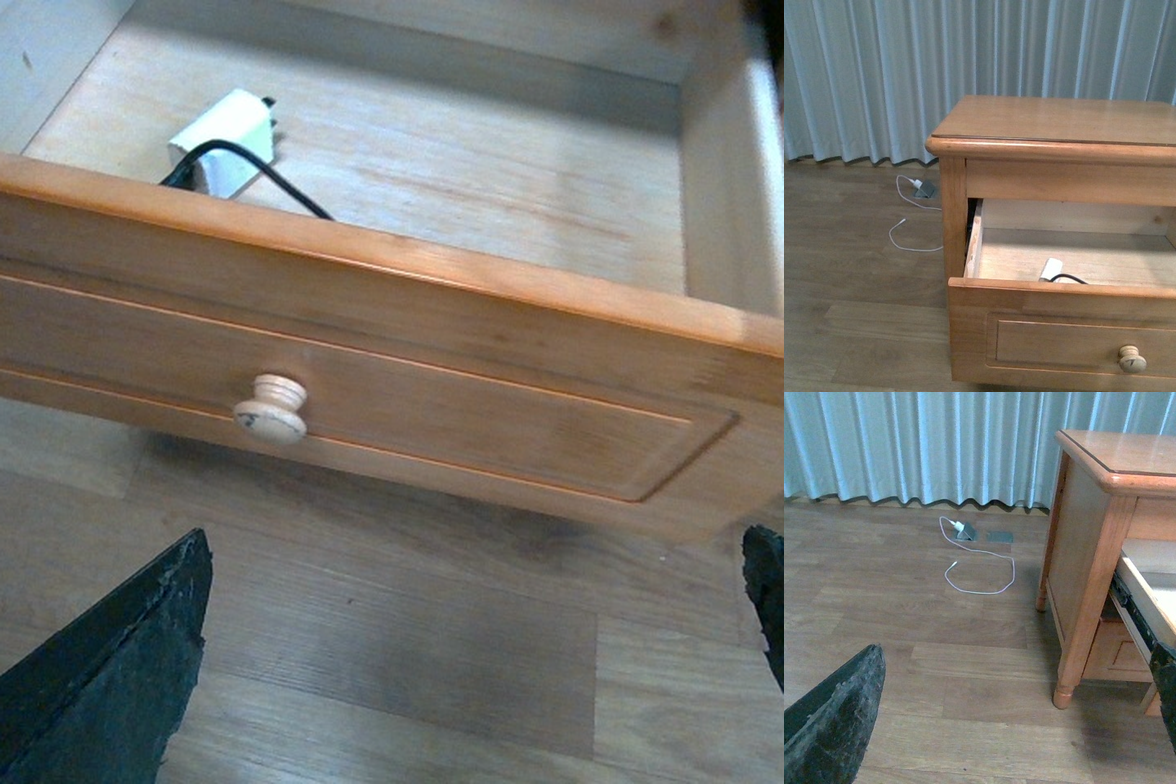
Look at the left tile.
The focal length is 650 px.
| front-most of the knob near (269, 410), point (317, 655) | the knob near (269, 410) |
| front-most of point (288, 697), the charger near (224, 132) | the charger near (224, 132) |
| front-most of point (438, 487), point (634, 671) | point (438, 487) |
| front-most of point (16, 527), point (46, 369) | point (46, 369) |
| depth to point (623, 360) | 7 inches |
